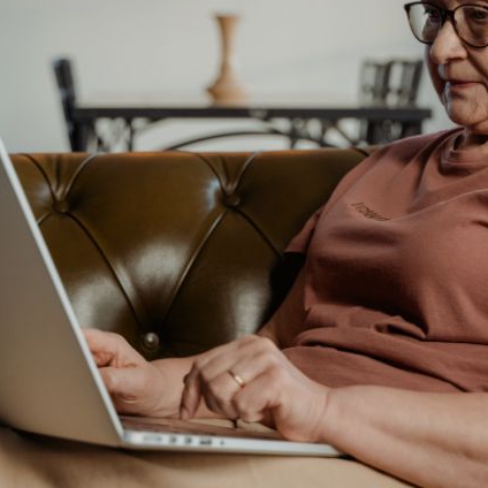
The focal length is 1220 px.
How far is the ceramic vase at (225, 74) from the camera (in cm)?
494.5
